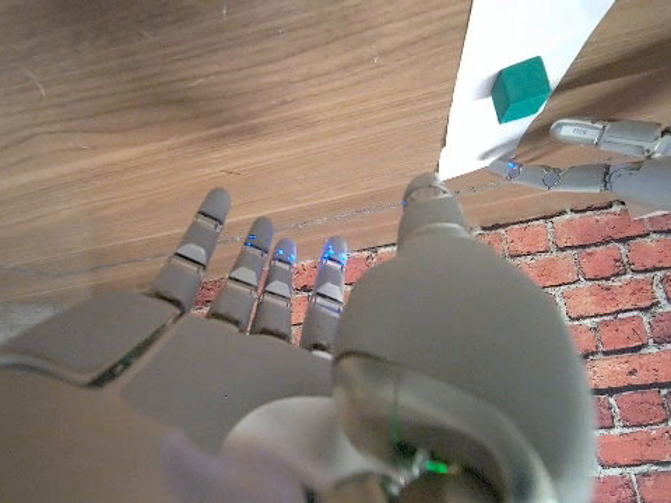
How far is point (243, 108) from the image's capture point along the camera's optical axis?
0.208 meters

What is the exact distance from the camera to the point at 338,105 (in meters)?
0.229

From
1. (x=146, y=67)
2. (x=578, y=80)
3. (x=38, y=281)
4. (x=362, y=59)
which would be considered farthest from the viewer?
(x=38, y=281)

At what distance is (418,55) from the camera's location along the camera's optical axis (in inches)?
7.98

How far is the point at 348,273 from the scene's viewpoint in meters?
0.719

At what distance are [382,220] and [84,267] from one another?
48.3 cm

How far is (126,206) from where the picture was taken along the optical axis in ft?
0.972

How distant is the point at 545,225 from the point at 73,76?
834 mm

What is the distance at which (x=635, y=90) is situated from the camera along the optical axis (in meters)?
0.304

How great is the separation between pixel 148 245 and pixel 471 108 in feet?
1.364

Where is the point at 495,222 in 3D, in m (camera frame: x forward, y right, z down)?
(0.723, 0.342, -0.056)

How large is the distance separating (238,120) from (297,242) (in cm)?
35.2

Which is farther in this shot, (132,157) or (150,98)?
(132,157)

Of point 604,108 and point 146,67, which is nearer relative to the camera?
point 146,67

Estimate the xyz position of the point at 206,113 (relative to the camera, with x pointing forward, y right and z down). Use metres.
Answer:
(0.204, -0.088, -0.086)

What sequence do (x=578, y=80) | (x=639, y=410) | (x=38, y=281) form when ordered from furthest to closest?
(x=639, y=410) → (x=38, y=281) → (x=578, y=80)

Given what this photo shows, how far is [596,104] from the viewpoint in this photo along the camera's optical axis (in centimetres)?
31.4

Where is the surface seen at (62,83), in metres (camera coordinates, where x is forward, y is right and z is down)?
(0.156, -0.149, -0.085)

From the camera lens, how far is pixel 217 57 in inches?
6.61

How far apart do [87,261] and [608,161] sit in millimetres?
745

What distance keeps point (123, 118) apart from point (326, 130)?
0.474ft

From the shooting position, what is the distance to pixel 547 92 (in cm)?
23.1

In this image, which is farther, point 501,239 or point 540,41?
point 501,239
